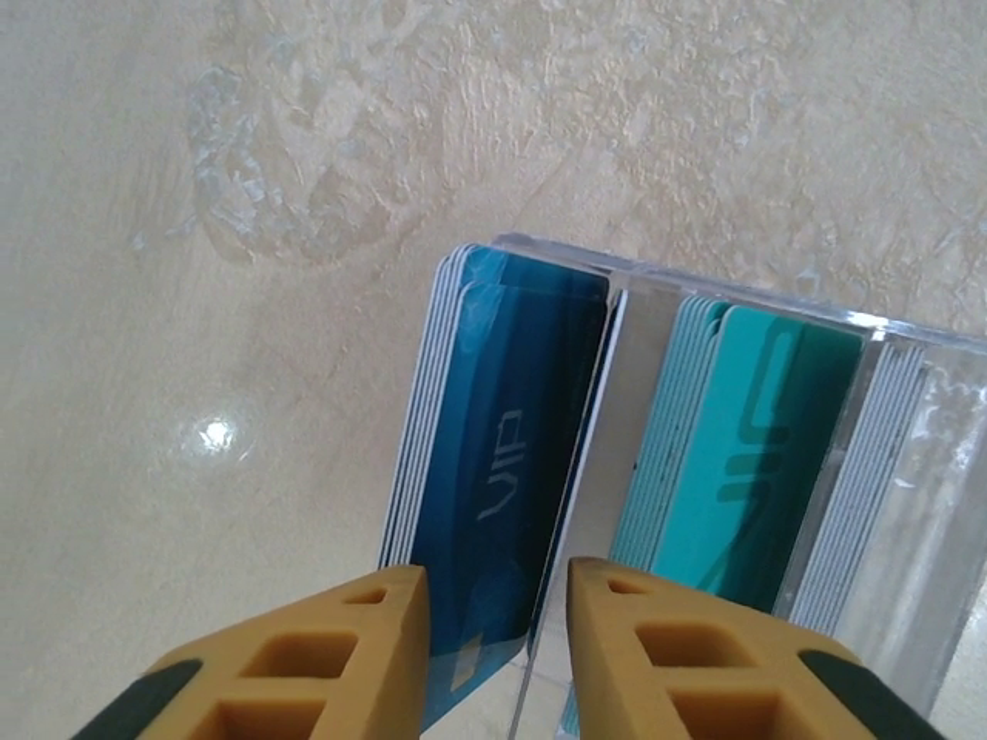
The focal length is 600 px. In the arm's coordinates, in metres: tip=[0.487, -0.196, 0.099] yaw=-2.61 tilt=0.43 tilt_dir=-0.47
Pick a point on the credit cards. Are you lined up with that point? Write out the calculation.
Credit cards: pixel (494, 447)
Going straight down, the gripper lands at: (516, 541)
Offset right in the picture ≈ -0.003 m
Offset up in the picture ≈ 0.019 m
Picture right, in the arm's axes = (cos(yaw), sin(yaw)) = (cos(-2.61), sin(-2.61)) = (-0.862, -0.507)
Picture up, in the arm's axes = (-sin(yaw), cos(yaw)) = (0.507, -0.862)
Move = offset right × picture right + offset up × picture up = -0.003 × (-0.862, -0.507) + 0.019 × (0.507, -0.862) = (0.012, -0.015) m
Goal = tip + move = (0.487, -0.196) + (0.012, -0.015) = (0.499, -0.211) m
Length of the move = √(0.012² + (-0.015)²) = 0.019 m
Lined up (within 0.02 m)? 0.019 < 0.02, so yes
